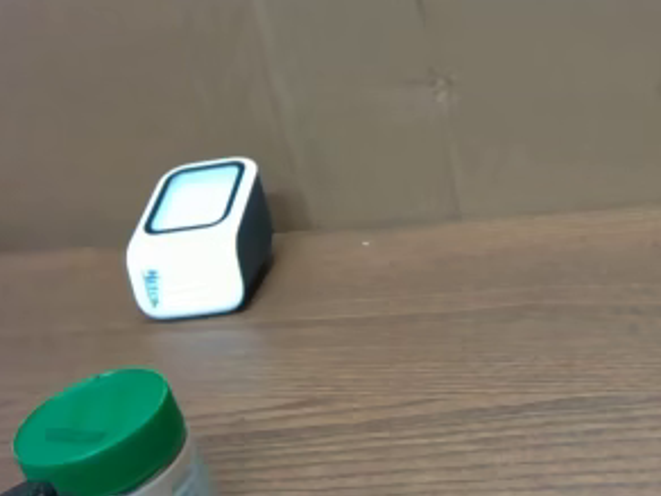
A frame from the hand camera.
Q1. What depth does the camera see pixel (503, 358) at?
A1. approx. 43.8 centimeters

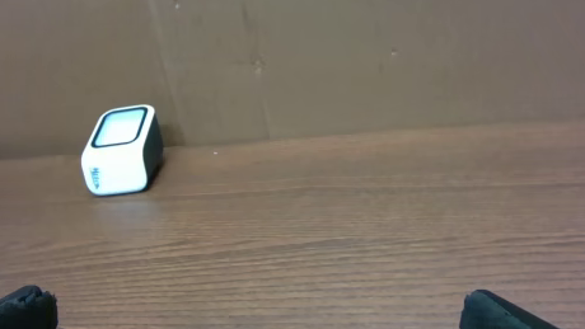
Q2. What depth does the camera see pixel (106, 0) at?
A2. approx. 59.7 centimeters

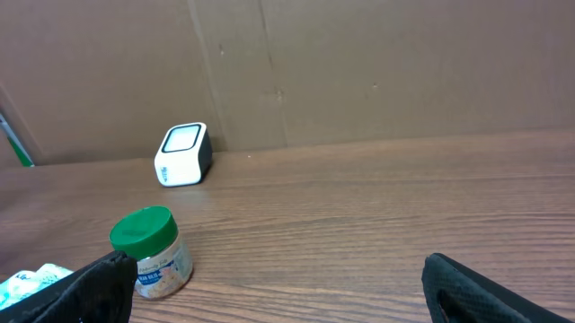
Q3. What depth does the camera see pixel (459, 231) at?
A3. approx. 34.1 centimeters

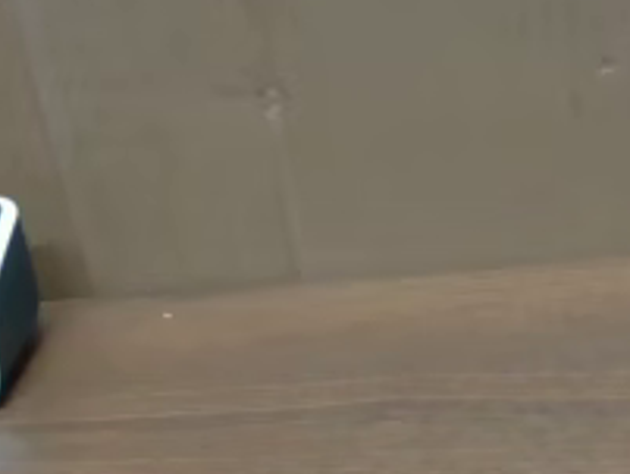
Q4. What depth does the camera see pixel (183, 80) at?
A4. approx. 62.6 centimeters

